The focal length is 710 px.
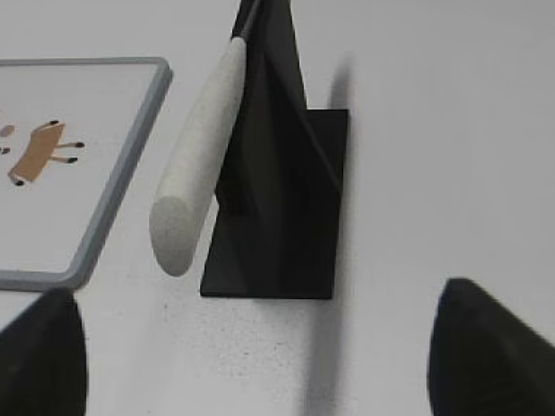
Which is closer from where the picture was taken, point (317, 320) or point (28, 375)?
point (28, 375)

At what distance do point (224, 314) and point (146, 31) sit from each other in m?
0.309

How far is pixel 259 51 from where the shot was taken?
37.1 cm

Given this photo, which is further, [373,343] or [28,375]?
[373,343]

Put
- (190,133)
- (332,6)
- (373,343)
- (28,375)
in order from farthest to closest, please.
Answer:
(332,6) > (373,343) > (190,133) > (28,375)

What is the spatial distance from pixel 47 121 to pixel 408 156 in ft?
0.903

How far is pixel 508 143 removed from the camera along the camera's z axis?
1.532ft

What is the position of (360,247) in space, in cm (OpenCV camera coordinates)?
(4.9, 2.4, 43.1)

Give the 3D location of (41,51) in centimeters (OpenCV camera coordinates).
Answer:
(-20.7, -13.7, 62.4)

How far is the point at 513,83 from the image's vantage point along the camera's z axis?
50.3cm

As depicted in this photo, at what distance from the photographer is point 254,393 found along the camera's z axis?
0.380 meters

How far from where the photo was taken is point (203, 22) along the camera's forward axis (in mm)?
617

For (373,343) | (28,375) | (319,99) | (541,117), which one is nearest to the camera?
(28,375)

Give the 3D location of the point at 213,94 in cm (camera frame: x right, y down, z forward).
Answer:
(-2.9, -5.2, 32.3)

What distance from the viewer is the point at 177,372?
39.5cm

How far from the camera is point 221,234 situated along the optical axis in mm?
449

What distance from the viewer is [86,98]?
560mm

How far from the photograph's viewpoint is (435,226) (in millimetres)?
432

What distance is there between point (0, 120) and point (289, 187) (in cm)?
26.2

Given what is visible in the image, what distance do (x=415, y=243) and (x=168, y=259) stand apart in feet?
0.649

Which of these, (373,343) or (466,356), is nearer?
(466,356)

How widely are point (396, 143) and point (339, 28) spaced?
0.144 metres

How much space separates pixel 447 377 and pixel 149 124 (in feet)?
1.468
